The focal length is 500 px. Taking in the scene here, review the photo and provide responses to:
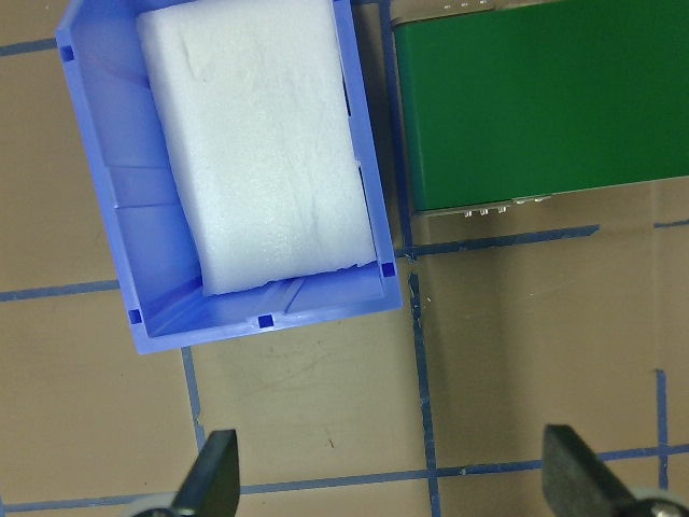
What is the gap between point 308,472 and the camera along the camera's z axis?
20.96 inches

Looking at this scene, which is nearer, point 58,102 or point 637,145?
point 637,145

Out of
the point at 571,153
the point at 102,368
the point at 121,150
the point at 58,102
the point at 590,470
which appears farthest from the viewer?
the point at 102,368

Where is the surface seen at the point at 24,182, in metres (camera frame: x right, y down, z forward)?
(-0.322, -0.078, 0.496)

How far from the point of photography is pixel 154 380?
1.715 feet

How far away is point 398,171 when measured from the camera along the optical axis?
0.482m

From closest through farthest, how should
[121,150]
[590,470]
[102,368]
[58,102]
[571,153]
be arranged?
[590,470] < [121,150] < [571,153] < [58,102] < [102,368]

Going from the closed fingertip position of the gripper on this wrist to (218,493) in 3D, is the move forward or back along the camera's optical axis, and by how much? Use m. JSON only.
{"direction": "back", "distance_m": 0.036}

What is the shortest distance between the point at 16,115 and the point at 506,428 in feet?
1.910

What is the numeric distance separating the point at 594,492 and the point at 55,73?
0.549 m

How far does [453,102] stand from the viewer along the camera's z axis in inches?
15.81

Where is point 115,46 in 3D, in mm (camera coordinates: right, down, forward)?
(-187, -172, 401)

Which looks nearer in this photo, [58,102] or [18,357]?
[58,102]

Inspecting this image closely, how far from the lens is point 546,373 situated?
50.7 cm

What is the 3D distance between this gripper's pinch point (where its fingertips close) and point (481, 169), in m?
0.297

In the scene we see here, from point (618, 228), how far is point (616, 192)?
1.40 inches

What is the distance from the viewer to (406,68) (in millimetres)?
401

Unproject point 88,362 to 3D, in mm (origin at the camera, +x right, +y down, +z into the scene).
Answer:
(-271, 107, 522)

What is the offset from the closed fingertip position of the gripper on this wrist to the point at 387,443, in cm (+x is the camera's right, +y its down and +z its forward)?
(2.9, 13.5, 36.4)

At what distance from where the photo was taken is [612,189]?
1.568 feet

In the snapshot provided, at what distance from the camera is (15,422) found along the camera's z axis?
0.535 meters

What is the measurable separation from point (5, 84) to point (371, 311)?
0.425m

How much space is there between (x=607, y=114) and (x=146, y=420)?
52.6cm

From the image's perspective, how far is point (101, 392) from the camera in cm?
52.7

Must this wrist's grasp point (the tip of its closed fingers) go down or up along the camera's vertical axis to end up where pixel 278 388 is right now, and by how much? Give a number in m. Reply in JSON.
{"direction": "down", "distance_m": 0.076}

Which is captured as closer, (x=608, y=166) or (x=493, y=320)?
(x=608, y=166)

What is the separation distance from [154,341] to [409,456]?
0.298m
